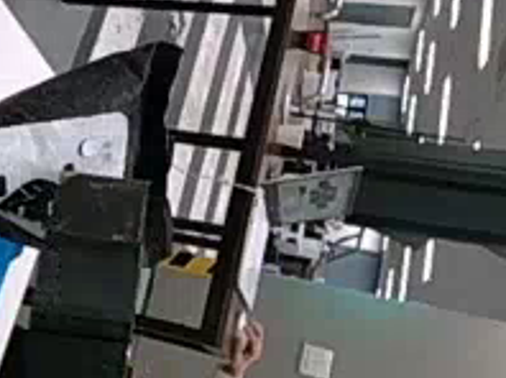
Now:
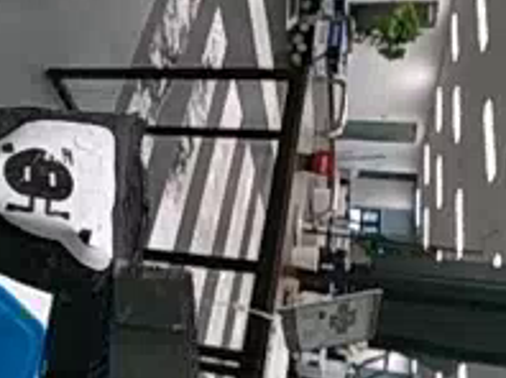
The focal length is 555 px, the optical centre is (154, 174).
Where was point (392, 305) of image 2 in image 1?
[371, 184]
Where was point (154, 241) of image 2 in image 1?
hidden
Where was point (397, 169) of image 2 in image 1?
[389, 55]
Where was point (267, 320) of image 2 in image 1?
[250, 194]
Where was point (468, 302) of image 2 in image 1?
[443, 183]
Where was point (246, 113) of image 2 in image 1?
out of view
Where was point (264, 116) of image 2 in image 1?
out of view
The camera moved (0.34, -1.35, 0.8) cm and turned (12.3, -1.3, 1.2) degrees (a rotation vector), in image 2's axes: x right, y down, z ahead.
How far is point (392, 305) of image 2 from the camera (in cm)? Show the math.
Same point in image 1: (371, 184)
Lens distortion: small
Corrected for the turn = (371, 184) rotated by (-12.3, 1.3, -1.2) degrees = (393, 301)
Shift in y = 301 - 305 = -4 px, too small to triangulate
Depth ≈ 166.7 cm
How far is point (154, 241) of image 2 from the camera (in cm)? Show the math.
Same point in image 1: hidden, so can't triangulate
Depth ≈ 326.3 cm
